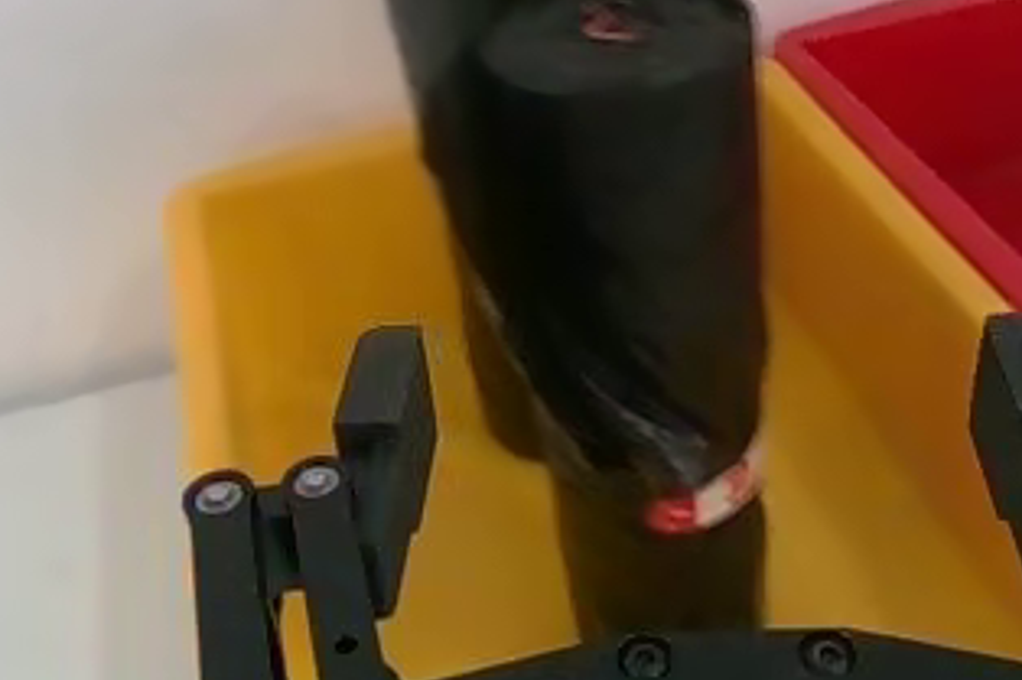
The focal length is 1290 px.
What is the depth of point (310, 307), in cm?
37.9
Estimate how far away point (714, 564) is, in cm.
24.9
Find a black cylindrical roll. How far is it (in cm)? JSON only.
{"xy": [616, 86], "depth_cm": 19.0}
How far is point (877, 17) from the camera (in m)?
0.414
